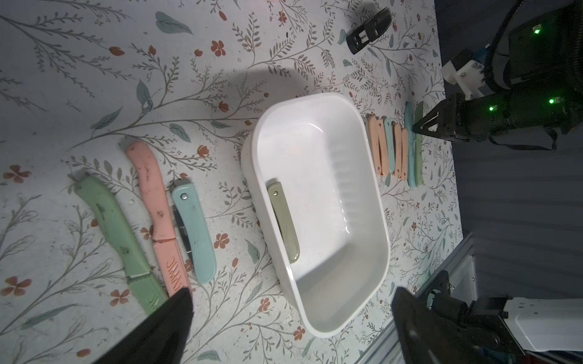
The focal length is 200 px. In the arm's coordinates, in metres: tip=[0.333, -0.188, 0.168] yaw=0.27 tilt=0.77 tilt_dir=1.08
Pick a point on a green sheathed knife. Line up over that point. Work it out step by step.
Green sheathed knife: pixel (150, 294)
Spot straight below the gripper: (213, 239)
Gap right in the picture ≈ -0.056 m
Gap up in the picture ≈ -0.040 m
Picture right, in the arm's axes = (cos(yaw), sin(yaw)) = (cos(0.27), sin(0.27)) = (0.964, 0.267)
Picture up, in the arm's axes = (-sin(yaw), cos(yaw)) = (-0.267, 0.964)
Move = gap right × picture right + gap up × picture up = -0.056 × (0.964, 0.267) + (-0.040) × (-0.267, 0.964) = (-0.043, -0.054) m
New position = tip + move = (0.333, -0.188) + (-0.043, -0.054) = (0.290, -0.242) m
Length of the move = √((-0.043)² + (-0.054)²) = 0.069 m
Lined up to begin with (within 0.02 m)? 0.069 ≥ 0.02, so no
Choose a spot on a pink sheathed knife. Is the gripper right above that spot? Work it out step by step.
Pink sheathed knife: pixel (152, 190)
Spot straight below the gripper: (213, 239)
Gap right in the picture ≈ -0.056 m
Gap up in the picture ≈ 0.049 m
Picture right, in the arm's axes = (cos(yaw), sin(yaw)) = (cos(0.27), sin(0.27)) = (0.964, 0.267)
Picture up, in the arm's axes = (-sin(yaw), cos(yaw)) = (-0.267, 0.964)
Move = gap right × picture right + gap up × picture up = -0.056 × (0.964, 0.267) + 0.049 × (-0.267, 0.964) = (-0.067, 0.032) m
New position = tip + move = (0.333, -0.188) + (-0.067, 0.032) = (0.266, -0.156) m
Length of the move = √((-0.067)² + 0.032²) = 0.074 m
Lined up (within 0.02 m)? 0.074 ≥ 0.02, so no
